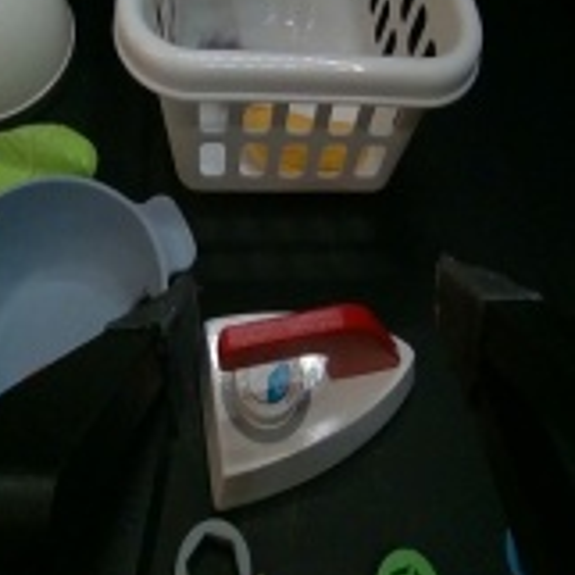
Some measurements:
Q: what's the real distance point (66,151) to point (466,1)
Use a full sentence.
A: Between point (66,151) and point (466,1), the distance is 245 mm.
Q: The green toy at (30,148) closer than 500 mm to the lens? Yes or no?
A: yes
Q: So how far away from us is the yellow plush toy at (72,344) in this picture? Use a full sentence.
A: I'd need a view that shows the yellow plush toy, and this one doesn't.
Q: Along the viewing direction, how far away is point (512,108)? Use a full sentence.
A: The z-distance from the camera to point (512,108) is 441 mm.
